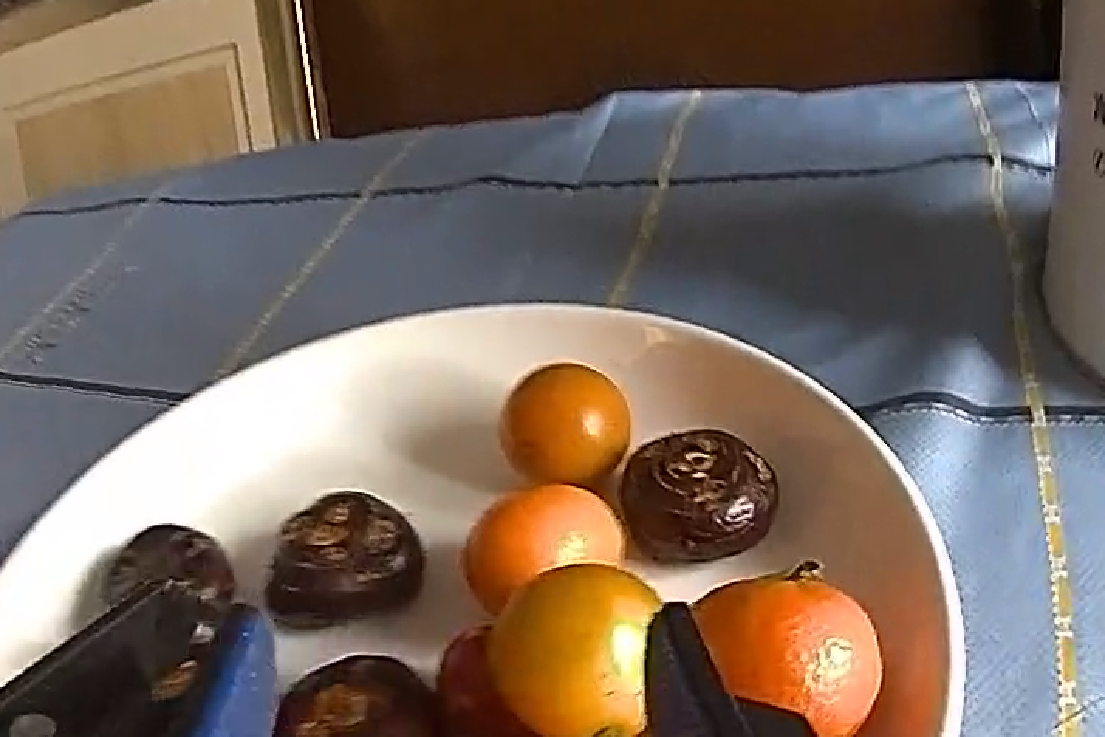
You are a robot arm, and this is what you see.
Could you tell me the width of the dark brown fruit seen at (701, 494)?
Just about 42 millimeters.

